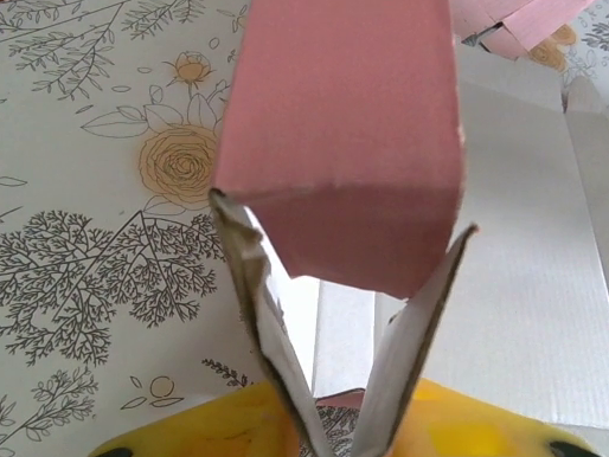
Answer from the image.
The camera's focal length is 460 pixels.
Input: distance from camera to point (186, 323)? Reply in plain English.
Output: Roughly 6.7 inches.
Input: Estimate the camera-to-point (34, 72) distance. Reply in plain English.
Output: Approximately 7.9 inches.
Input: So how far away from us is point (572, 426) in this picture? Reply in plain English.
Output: It's about 7.4 inches away.
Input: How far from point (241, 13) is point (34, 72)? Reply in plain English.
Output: roughly 4.2 inches
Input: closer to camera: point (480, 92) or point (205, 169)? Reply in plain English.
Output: Point (205, 169) is closest.
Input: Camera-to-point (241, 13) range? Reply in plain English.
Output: I'd say 9.9 inches.
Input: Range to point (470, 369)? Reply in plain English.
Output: It's roughly 7.5 inches from the lens.
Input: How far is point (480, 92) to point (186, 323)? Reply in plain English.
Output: They're about 8.5 inches apart.
